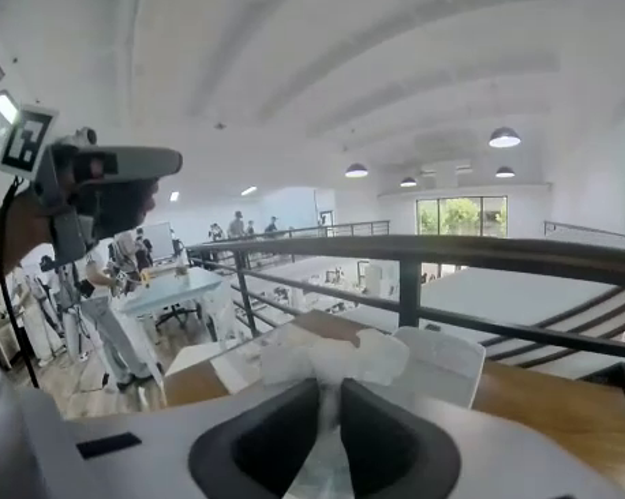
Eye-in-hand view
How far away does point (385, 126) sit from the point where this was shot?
Maybe 4.82 m.

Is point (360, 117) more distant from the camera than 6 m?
No

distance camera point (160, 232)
It's about 5.30 m away.

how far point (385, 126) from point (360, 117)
Approximately 0.73 m.

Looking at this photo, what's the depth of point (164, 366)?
Roughly 1.68 m.

